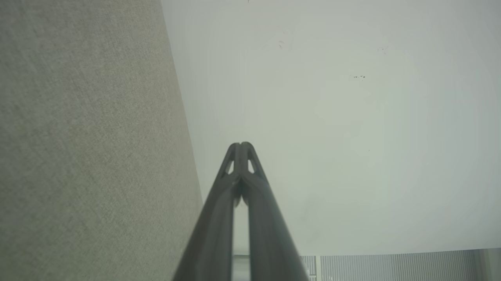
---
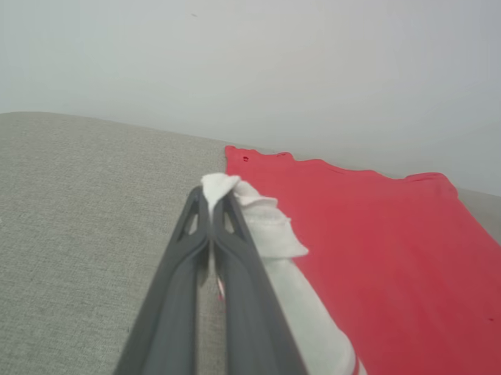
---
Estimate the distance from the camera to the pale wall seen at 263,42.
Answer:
The pale wall seen at 263,42 sits 55.3 centimetres from the camera.
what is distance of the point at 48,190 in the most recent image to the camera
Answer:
The distance between the lens and the point at 48,190 in the most recent image is 29.2 centimetres.
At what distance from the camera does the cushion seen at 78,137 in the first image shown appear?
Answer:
The distance between the lens and the cushion seen at 78,137 in the first image shown is 15.3 centimetres.
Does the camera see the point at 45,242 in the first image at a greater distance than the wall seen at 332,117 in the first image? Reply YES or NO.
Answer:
NO
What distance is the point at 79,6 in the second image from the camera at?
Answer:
Measured from the camera, the point at 79,6 in the second image is 51.5 centimetres away.
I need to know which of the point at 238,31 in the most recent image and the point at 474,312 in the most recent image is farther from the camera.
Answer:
Depth comparison of the point at 238,31 in the most recent image and the point at 474,312 in the most recent image: the farther is the point at 238,31 in the most recent image.
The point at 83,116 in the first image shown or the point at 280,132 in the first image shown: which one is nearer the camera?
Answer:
Looking at the point at 83,116 in the first image shown and the point at 280,132 in the first image shown, the camera sits closer to the point at 83,116 in the first image shown.
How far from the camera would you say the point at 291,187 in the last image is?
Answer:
The point at 291,187 in the last image sits 39.3 centimetres from the camera.
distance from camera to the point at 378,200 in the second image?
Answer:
From the lens, the point at 378,200 in the second image is about 40.5 centimetres away.
